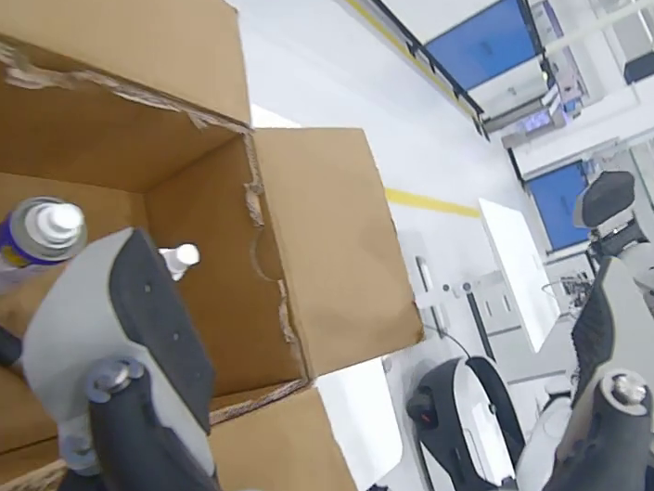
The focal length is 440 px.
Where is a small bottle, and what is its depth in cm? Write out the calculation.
Pixel: (44, 230)
Opposite edges: (7, 217), (36, 273)
Apparent size = √((36 - 7)² + (273 - 217)²) = 63 px
Physical size ≈ 4.0 cm
Depth = focal length × physical size / apparent size = 440 × 4.0 / 63 = 27.9 cm
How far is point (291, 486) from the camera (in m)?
0.289
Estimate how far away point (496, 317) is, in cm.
343.0
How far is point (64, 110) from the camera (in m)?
0.301
